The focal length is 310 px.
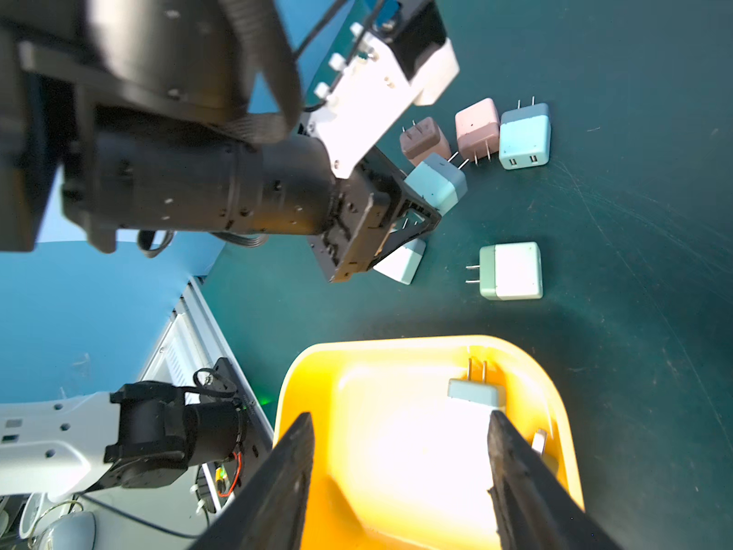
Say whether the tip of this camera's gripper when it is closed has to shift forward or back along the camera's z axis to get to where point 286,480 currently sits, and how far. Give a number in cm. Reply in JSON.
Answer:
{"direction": "back", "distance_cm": 1.9}

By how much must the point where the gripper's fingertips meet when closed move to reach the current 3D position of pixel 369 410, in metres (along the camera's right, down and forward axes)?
(-0.005, 0.080, 0.220)

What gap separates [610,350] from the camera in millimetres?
209

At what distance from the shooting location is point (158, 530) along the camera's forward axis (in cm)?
48.2

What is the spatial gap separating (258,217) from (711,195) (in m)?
0.300

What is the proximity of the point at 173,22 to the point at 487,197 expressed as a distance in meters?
0.268

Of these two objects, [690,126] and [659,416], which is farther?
[690,126]

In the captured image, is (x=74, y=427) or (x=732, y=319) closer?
(x=732, y=319)

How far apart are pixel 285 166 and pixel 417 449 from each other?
244mm

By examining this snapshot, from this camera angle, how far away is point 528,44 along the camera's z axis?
31.0 cm

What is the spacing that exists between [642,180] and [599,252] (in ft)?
0.200

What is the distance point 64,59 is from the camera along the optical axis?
0.098 meters

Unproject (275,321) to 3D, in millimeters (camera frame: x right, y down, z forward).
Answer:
(-125, 59, 447)

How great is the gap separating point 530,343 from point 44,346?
716mm

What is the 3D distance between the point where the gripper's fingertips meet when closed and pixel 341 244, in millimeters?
118

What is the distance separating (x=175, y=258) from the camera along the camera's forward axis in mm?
593

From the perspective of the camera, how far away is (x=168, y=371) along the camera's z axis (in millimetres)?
581

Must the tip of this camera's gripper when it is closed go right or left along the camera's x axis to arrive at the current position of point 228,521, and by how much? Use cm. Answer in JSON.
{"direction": "left", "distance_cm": 3.5}

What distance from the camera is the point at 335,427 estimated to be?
337 mm

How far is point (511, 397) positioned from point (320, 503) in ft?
0.680

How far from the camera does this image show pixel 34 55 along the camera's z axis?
95mm

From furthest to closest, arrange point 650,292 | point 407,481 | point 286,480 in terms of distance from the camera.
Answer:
point 407,481 → point 650,292 → point 286,480

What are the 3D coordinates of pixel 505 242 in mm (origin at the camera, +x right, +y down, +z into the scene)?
(130, -29, 276)

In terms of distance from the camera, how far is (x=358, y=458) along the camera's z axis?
311 millimetres

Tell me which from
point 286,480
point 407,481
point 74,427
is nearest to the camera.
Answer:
point 286,480

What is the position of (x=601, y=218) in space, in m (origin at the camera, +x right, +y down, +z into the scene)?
(0.190, -0.043, 0.231)
